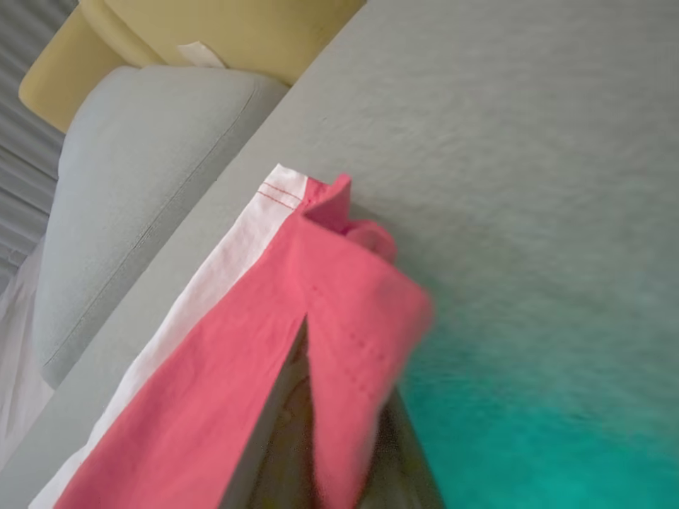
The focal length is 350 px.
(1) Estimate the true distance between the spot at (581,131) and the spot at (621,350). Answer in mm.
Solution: 72 mm
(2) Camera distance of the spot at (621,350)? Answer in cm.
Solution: 8.1 cm
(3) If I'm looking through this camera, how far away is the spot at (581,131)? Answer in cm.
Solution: 11.6 cm
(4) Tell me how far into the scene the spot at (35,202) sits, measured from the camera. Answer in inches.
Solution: 113.3 in
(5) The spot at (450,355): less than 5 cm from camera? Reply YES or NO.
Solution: NO
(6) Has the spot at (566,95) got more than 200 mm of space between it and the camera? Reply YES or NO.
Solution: NO
